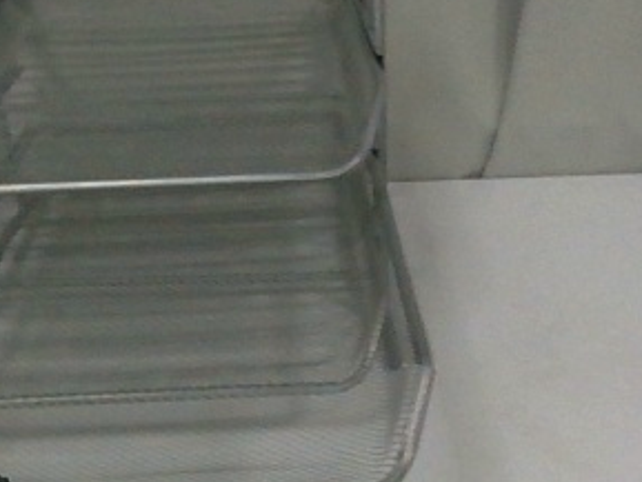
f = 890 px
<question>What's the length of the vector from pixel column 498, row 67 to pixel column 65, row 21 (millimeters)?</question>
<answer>361</answer>
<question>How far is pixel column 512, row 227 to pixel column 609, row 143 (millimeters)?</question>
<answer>139</answer>
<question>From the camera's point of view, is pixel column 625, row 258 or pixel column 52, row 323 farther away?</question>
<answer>pixel column 625, row 258</answer>
